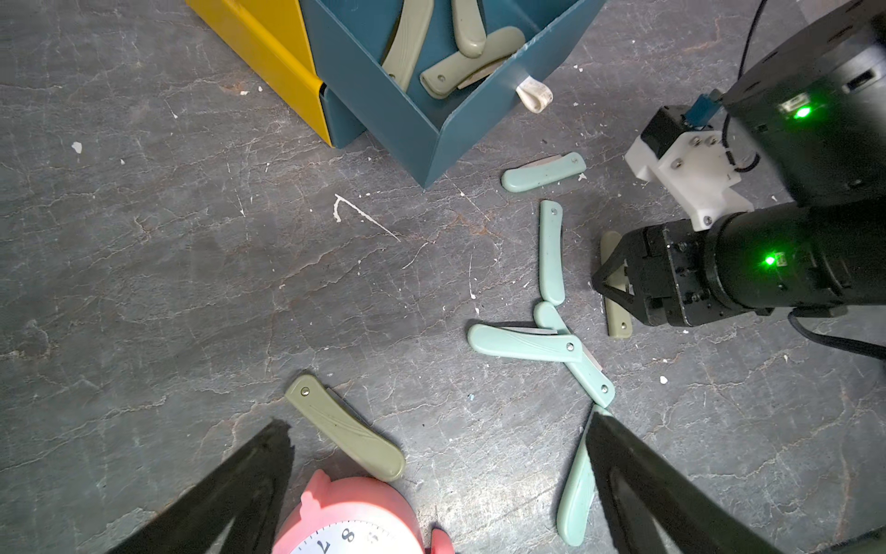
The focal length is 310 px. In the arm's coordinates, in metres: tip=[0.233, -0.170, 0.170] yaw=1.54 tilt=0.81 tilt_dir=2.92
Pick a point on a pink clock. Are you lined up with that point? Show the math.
Pink clock: at (352, 516)
Where the gripper would land, going straight down: (401, 401)
Error right in the image ≈ -0.029 m
Error up in the image ≈ -0.057 m
Image right, in the arm's axes = (cos(yaw), sin(yaw)) = (cos(1.54), sin(1.54)) = (0.031, 1.000)
Image up, in the arm's axes = (-sin(yaw), cos(yaw)) = (-1.000, 0.031)
Move = error right · image right + error up · image up = -0.029 · (0.031, 1.000) + (-0.057) · (-1.000, 0.031) = (0.056, -0.031) m
Target = tip + move = (0.233, -0.170) + (0.056, -0.031) = (0.289, -0.201) m
Distance to move = √(0.056² + (-0.031)²) = 0.064 m
Lined up (within 0.02 m)? 0.064 ≥ 0.02, so no
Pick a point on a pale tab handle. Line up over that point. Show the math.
Pale tab handle: at (533, 91)
Where the gripper would land, going straight down: (401, 401)
Error right in the image ≈ 0.070 m
Error up in the image ≈ 0.184 m
Image right, in the arm's axes = (cos(yaw), sin(yaw)) = (cos(1.54), sin(1.54)) = (0.031, 1.000)
Image up, in the arm's axes = (-sin(yaw), cos(yaw)) = (-1.000, 0.031)
Move = error right · image right + error up · image up = 0.070 · (0.031, 1.000) + 0.184 · (-1.000, 0.031) = (-0.182, 0.076) m
Target = tip + move = (0.233, -0.170) + (-0.182, 0.076) = (0.051, -0.094) m
Distance to move = √((-0.182)² + 0.076²) = 0.197 m
Already lined up (within 0.02 m)? 0.197 ≥ 0.02, so no
